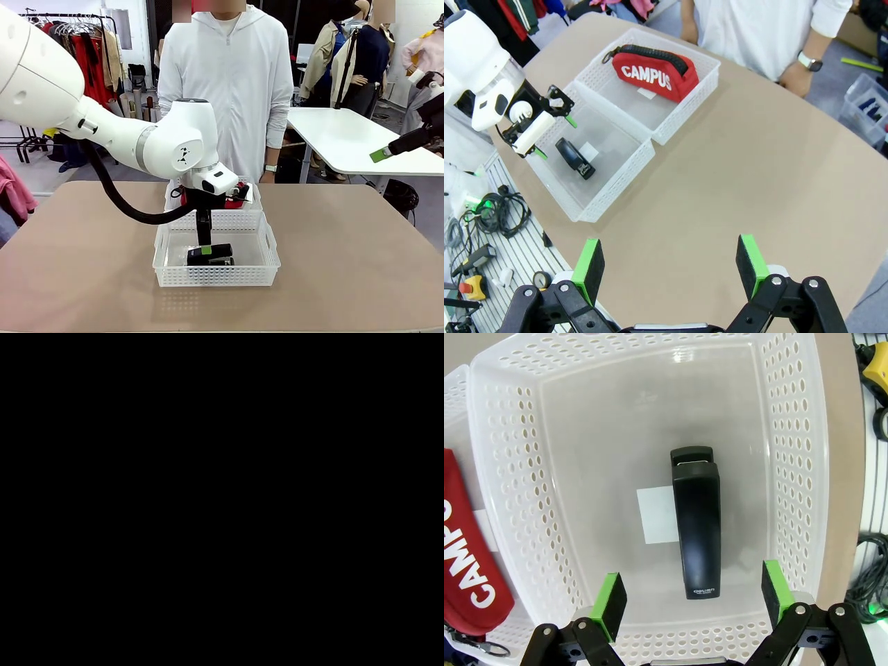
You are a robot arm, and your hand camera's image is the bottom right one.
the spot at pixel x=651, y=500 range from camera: 20.9 cm.
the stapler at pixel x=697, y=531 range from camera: 16.2 cm.
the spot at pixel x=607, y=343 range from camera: 14.8 cm.
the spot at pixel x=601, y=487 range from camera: 20.9 cm.
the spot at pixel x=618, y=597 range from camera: 13.2 cm.
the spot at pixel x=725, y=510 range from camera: 20.9 cm.
